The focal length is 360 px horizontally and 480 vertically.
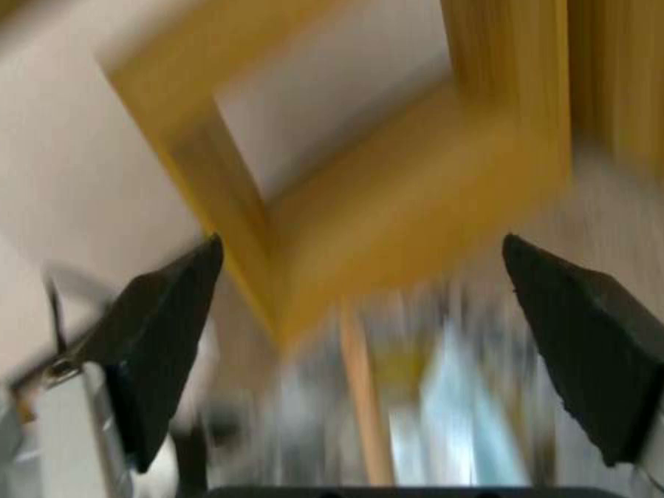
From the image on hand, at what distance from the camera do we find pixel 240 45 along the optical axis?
417 mm

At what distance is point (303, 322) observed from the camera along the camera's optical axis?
2.063 feet

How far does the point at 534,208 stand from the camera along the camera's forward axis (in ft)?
2.084

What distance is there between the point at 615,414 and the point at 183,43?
1.474 ft

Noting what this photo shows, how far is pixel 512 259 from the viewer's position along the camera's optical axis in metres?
0.121

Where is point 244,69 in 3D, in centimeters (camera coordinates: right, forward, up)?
(-10.3, 42.0, 15.8)

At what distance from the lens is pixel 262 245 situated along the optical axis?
0.694 m

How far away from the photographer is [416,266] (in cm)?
62.8

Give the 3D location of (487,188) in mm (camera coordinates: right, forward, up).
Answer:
(267, 605, 79)

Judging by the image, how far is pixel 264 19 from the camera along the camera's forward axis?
0.415 m

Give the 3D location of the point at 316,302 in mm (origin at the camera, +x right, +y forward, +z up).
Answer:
(-27, 619, -69)

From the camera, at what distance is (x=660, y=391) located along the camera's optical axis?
0.234 feet

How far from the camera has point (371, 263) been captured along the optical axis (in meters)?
0.617
